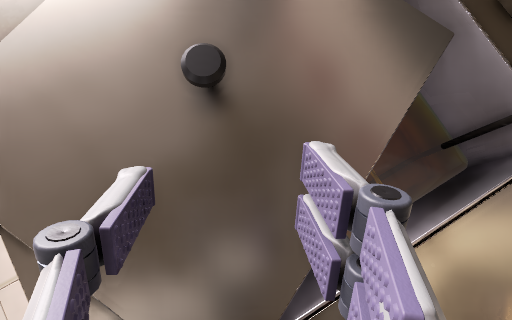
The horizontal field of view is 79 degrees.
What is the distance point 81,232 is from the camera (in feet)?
0.290

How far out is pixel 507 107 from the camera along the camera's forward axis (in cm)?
31.4

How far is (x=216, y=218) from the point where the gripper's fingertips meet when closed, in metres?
0.113

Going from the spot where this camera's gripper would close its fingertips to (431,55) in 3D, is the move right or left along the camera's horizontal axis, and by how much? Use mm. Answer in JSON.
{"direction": "right", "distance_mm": 172}

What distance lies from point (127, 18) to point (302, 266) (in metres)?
0.251

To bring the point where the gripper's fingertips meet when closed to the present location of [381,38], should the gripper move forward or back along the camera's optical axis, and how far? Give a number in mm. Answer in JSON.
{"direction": "forward", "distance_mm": 156}

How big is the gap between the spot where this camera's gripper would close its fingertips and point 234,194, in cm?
11.4

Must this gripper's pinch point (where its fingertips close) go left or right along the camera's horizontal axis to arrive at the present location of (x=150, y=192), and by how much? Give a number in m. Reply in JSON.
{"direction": "left", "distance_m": 0.033}

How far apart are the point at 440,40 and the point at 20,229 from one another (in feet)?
1.252

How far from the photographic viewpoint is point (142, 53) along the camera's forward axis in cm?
26.2

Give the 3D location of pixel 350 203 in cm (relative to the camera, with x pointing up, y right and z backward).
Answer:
(-1.3, 2.9, -9.6)

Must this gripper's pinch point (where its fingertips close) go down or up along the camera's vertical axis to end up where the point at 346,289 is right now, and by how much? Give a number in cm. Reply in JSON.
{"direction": "down", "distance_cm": 2.4}

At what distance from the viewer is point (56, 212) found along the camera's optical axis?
9.02 inches

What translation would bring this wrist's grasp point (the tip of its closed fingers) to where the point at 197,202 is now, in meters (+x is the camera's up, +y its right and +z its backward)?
(-0.015, -0.033, -0.110)

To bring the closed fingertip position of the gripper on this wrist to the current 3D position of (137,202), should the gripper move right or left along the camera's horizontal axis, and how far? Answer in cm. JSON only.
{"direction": "left", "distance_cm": 3.2}

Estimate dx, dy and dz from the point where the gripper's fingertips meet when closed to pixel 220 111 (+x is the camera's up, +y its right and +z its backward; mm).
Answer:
(58, -18, -128)

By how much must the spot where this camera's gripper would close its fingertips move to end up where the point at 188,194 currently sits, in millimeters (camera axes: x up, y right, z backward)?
(-9, -40, -111)

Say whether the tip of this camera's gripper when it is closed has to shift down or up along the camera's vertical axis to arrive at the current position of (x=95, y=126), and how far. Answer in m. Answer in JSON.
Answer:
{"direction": "up", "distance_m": 0.044}

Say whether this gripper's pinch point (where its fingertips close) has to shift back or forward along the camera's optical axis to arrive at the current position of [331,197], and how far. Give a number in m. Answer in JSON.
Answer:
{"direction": "back", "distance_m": 0.024}

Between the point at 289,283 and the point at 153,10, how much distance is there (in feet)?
0.829
